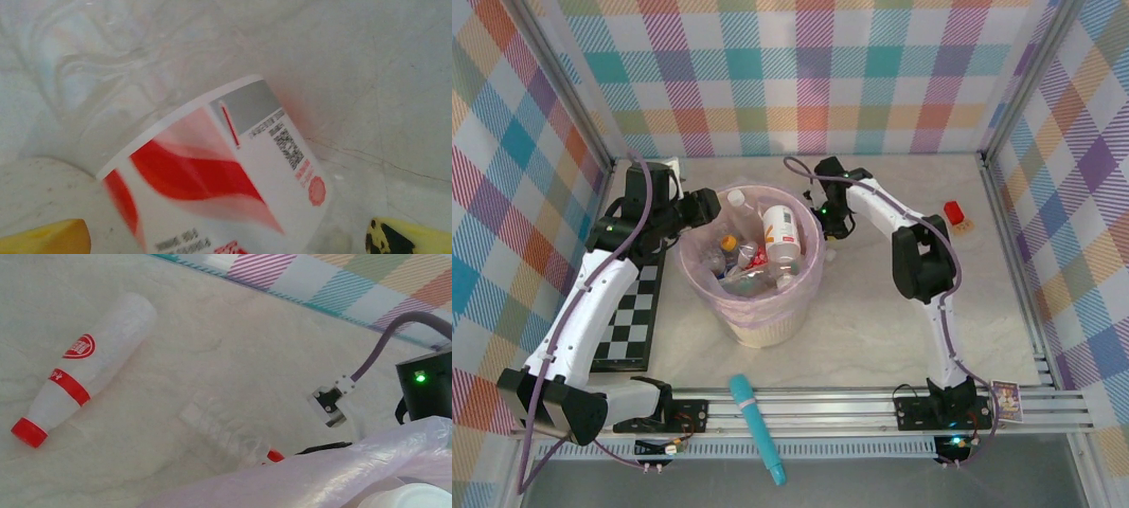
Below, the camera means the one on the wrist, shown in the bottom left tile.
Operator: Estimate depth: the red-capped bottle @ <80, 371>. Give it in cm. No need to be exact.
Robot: 34 cm.
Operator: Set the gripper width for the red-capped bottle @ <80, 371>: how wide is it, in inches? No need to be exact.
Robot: 2 in.
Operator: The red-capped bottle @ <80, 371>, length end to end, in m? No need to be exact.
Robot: 0.20 m.
